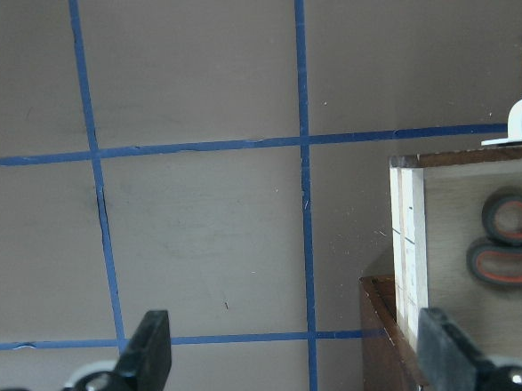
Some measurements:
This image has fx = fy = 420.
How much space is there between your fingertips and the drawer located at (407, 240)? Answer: 7.5 inches
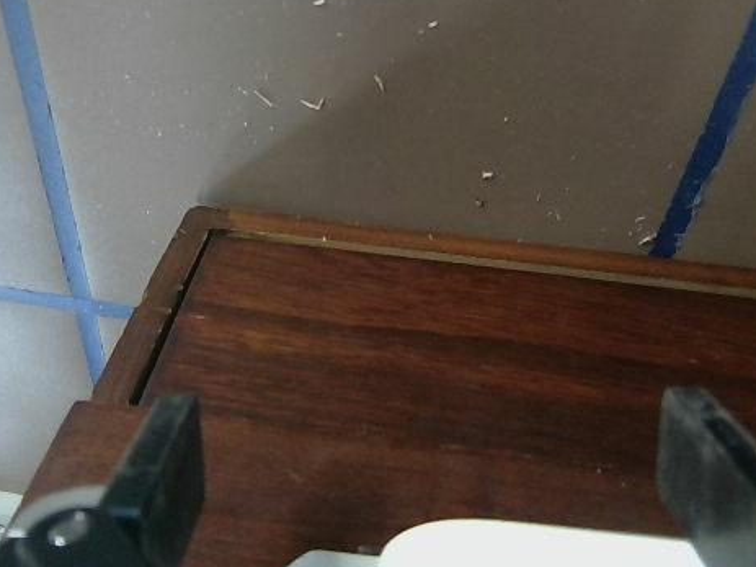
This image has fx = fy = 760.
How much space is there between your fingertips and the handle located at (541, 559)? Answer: 2.7 inches
